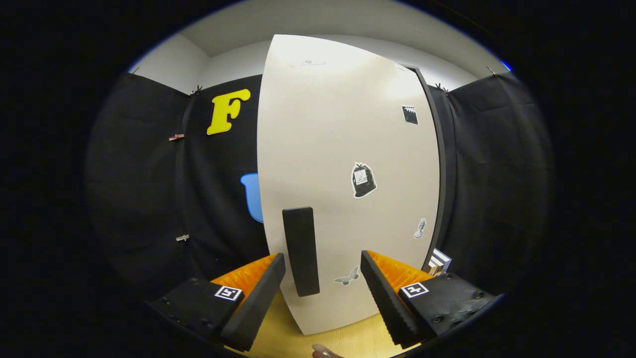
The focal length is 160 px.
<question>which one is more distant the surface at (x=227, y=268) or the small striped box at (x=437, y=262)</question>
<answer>the surface at (x=227, y=268)</answer>
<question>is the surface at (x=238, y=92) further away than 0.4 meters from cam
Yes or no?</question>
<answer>yes</answer>
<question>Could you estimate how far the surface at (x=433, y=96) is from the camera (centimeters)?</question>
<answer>75.9 centimeters</answer>
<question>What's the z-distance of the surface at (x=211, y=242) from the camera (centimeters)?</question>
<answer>68.1 centimeters</answer>
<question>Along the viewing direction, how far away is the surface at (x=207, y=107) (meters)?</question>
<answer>0.651 meters</answer>
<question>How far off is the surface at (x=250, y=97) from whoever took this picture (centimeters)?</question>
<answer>66.7 centimeters</answer>
